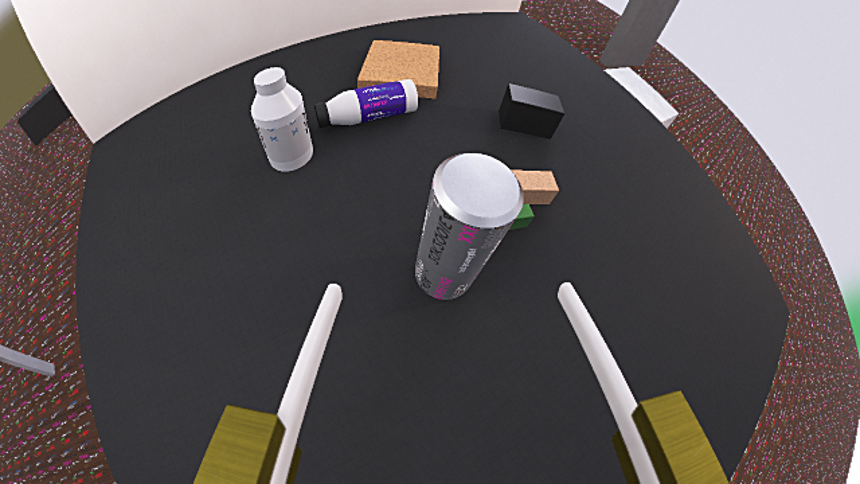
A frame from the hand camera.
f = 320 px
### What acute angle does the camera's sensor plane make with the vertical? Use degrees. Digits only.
62

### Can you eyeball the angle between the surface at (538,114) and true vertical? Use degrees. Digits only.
1

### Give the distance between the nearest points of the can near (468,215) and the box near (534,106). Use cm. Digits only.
20

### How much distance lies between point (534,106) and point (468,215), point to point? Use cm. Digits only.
27

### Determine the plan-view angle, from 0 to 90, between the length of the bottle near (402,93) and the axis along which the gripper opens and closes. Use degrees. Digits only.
24

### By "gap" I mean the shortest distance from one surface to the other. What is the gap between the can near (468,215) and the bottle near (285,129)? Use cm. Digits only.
17

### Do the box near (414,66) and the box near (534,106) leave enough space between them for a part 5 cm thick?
Yes.

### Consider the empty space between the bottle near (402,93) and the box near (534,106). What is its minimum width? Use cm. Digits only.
11

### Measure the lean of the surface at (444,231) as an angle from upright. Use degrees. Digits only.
0

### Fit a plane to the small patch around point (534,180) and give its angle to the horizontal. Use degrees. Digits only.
0

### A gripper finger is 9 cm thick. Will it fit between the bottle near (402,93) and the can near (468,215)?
Yes.

